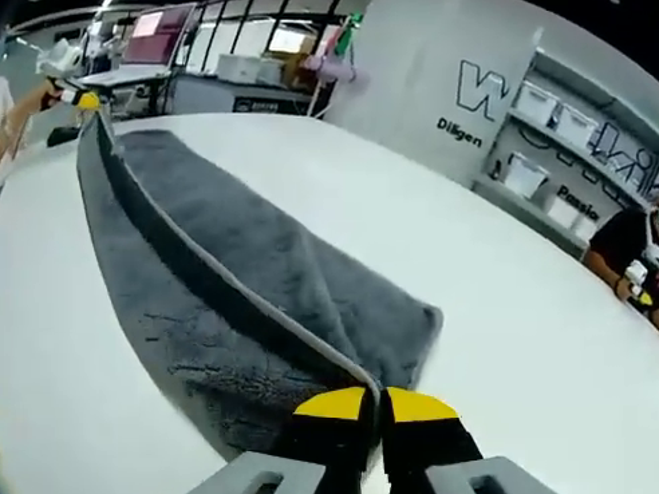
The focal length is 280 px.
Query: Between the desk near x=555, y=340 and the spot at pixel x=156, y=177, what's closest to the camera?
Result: the desk near x=555, y=340
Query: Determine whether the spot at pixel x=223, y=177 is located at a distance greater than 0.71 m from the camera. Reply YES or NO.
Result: NO
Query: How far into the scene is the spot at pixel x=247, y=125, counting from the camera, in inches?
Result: Somewhere near 30.8 in.
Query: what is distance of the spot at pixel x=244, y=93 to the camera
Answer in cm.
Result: That's 209.9 cm.
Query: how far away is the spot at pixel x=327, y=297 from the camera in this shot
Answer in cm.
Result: The depth is 25.3 cm.
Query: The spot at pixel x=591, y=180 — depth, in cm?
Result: Close to 165.5 cm.
